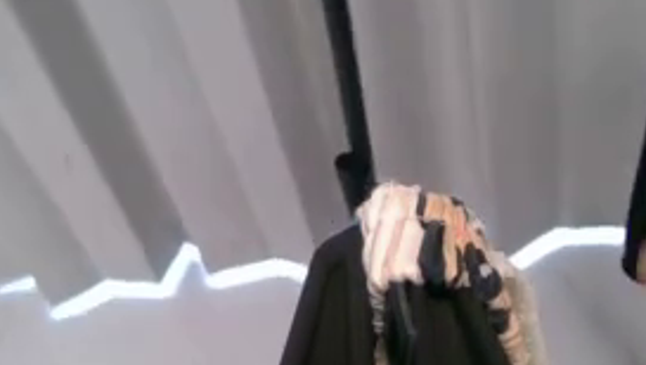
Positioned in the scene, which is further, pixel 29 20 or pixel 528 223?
pixel 528 223

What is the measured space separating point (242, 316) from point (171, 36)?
1.953ft

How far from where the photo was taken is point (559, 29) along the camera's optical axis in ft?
4.029

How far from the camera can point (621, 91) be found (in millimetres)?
1303

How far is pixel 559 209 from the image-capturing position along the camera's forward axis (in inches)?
58.69

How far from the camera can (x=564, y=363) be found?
1342 millimetres

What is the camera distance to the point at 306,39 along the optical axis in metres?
1.248

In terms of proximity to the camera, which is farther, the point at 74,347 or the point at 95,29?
the point at 74,347

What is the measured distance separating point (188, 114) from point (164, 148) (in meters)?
0.088

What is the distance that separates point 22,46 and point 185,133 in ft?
0.958

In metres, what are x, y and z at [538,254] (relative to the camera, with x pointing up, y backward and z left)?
(-0.143, -1.500, -0.417)

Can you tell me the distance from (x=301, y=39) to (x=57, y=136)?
44.1 cm

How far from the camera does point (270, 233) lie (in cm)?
149.6

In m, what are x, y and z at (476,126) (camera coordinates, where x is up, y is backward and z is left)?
(0.091, -1.327, -0.258)

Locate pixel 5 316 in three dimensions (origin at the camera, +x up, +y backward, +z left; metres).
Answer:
(-0.292, -1.635, 0.693)

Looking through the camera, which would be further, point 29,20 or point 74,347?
point 74,347

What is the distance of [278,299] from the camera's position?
153.4 cm

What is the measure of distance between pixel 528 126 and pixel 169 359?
0.807 m

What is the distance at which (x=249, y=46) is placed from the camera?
1.195m

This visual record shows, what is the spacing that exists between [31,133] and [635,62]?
39.17 inches

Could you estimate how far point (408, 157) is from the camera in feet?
4.532
